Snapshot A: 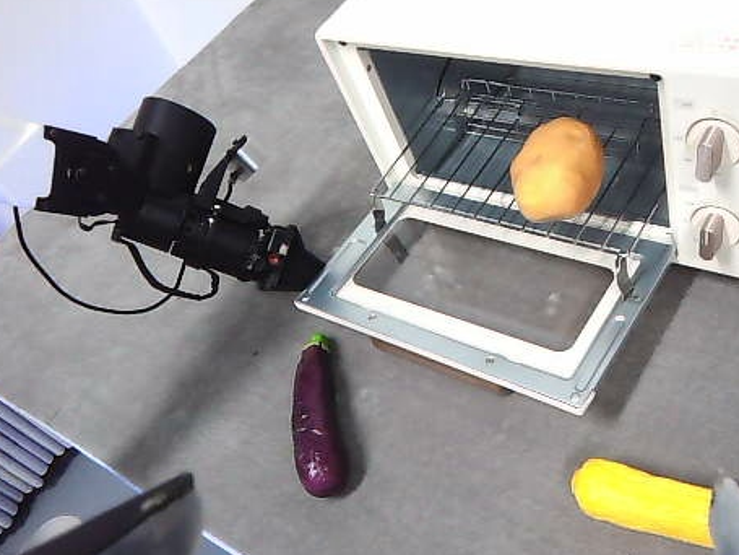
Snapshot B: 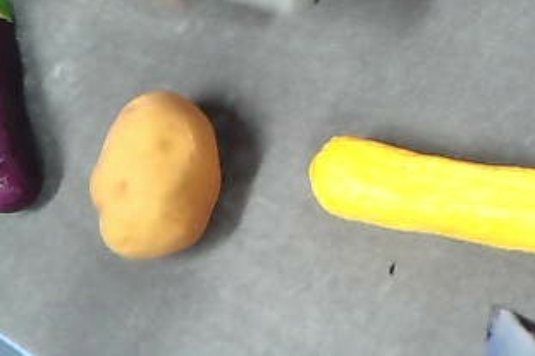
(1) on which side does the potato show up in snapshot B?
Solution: Left.
